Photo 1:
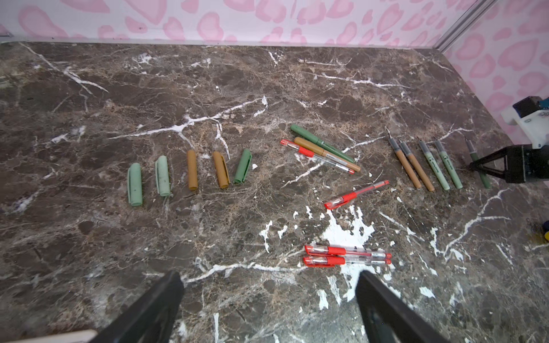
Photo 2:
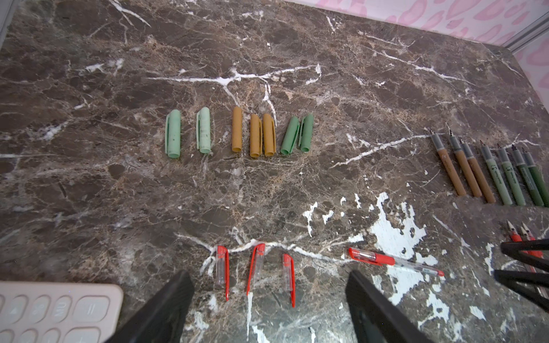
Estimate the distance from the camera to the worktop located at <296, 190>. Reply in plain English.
Roughly 26.2 centimeters.
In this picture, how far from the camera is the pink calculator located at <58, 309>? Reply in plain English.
Close to 15.7 centimeters.
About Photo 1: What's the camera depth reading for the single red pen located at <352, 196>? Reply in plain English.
34.1 centimeters.
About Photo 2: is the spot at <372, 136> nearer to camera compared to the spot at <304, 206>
No
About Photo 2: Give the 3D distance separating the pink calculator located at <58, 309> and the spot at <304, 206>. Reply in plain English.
The distance is about 25.0 centimeters.
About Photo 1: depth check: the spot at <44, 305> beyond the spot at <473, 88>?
No
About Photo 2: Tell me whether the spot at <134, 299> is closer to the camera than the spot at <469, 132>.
Yes
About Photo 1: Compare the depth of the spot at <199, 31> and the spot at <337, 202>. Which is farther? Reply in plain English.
Probably the spot at <199, 31>.
